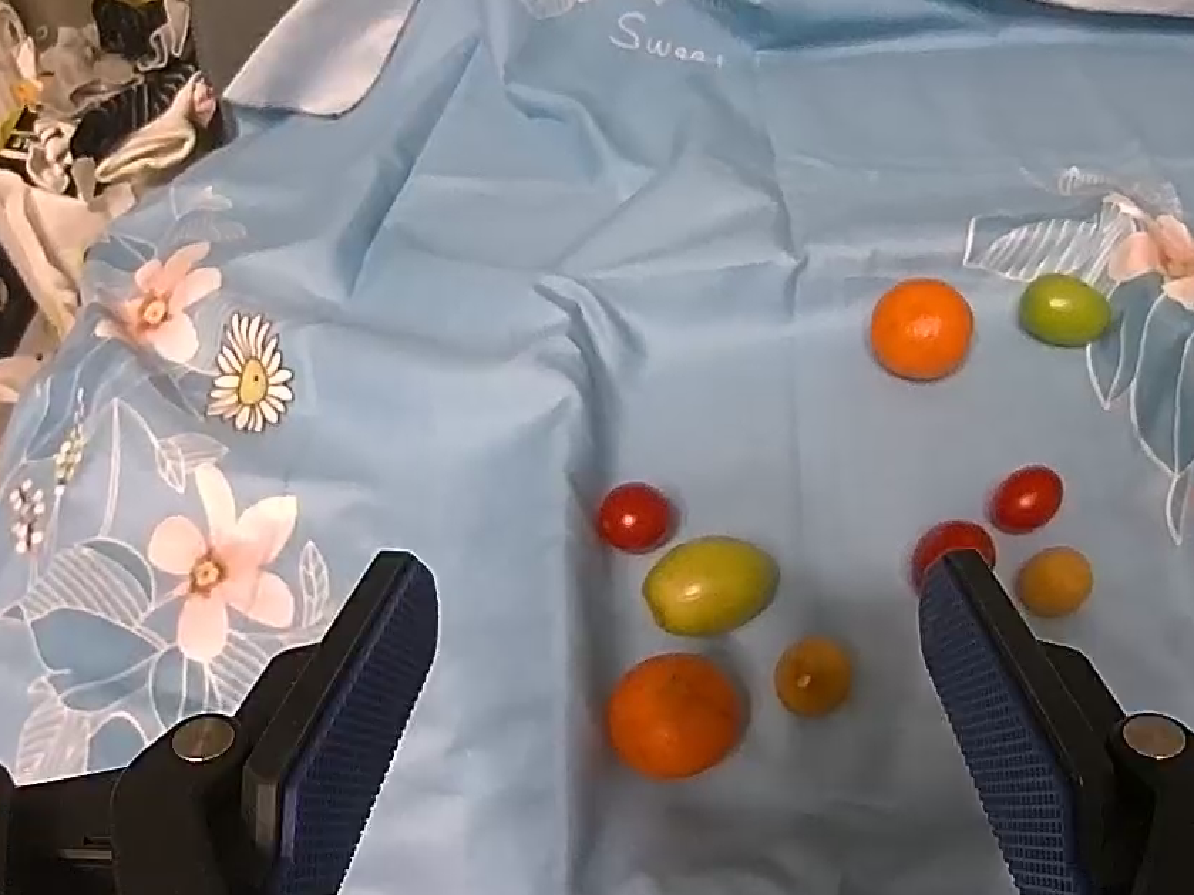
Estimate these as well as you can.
Q: Any idea how wide the yellow-green fruit at (709, 582) is?
a: 2.7 cm
b: 4.7 cm
A: b: 4.7 cm
Q: Tell me which of the blue flowered cloth and the yellow-green fruit at (709, 582) is more distant from the lens.
a: the yellow-green fruit
b: the blue flowered cloth
A: b: the blue flowered cloth
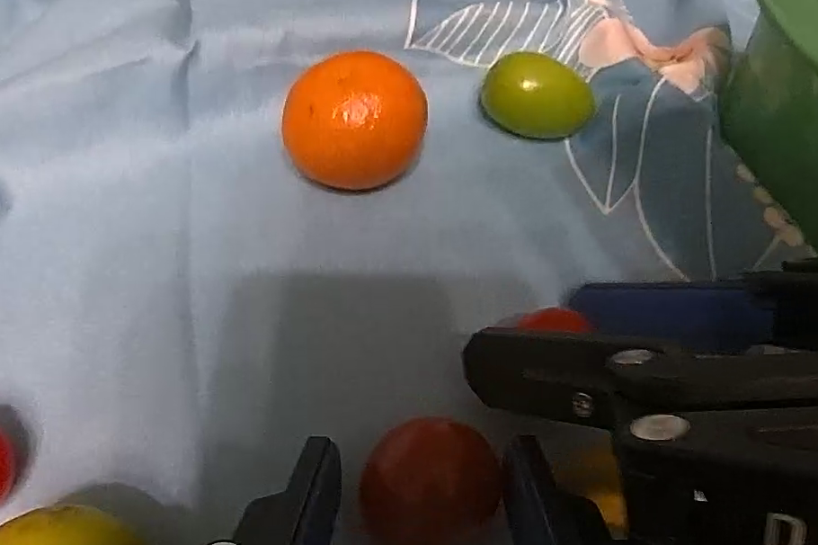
Q: Any idea how wide the orange fruit at (355, 112) is?
a: 4.5 cm
b: 8.5 cm
A: a: 4.5 cm
Q: Tell me which of the light blue flowered cloth and the red tomato at (430, 489) is more distant from the lens.
a: the red tomato
b: the light blue flowered cloth
A: b: the light blue flowered cloth
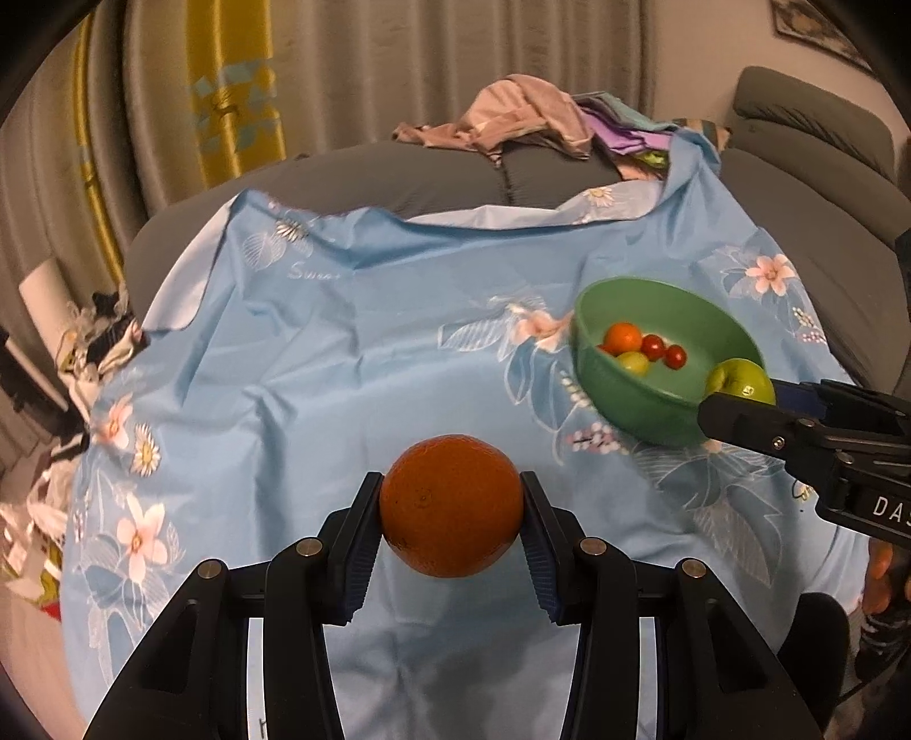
Q: Tell me which of the orange fruit at (450, 499) and the blue flowered cloth is more distant from the lens.
a: the blue flowered cloth
b: the orange fruit
A: a: the blue flowered cloth
